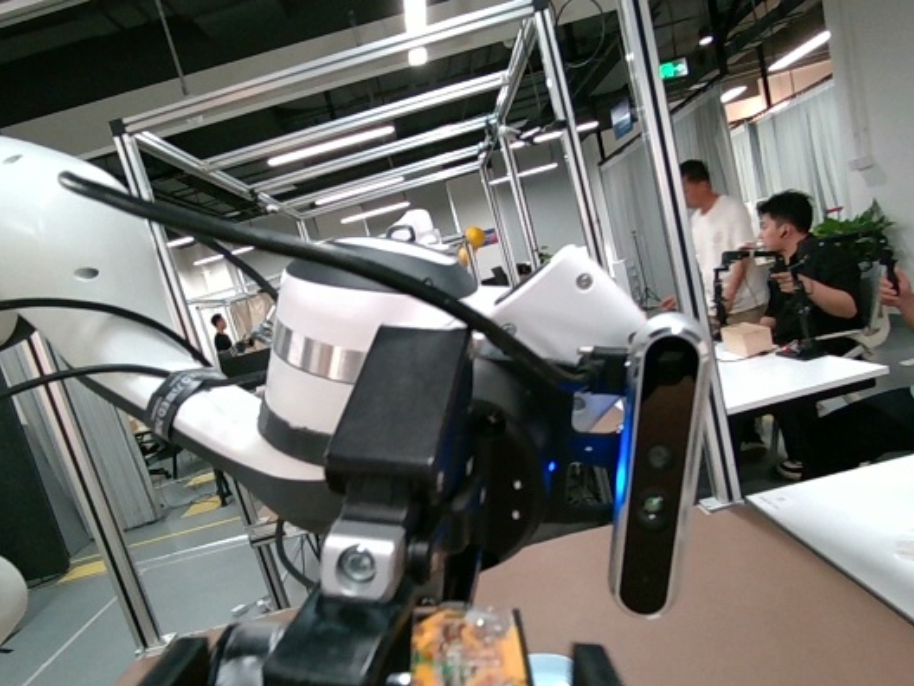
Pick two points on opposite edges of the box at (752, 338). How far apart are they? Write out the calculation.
Real size ≈ 18.8 cm
Edges: (724, 343), (770, 335)
Size in the image = √((770 - 724)² + (343 - 335)²) = 47 px
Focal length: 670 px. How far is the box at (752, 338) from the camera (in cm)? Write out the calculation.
Depth = focal length · real size / size in the image = 670 · 18.8 / 47 = 268.0 cm
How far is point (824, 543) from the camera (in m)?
1.041
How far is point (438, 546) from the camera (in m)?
0.189
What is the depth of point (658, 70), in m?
1.121
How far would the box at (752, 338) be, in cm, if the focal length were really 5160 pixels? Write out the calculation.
Depth = focal length · real size / size in the image = 5160 · 18.8 / 47 = 2064.0 cm
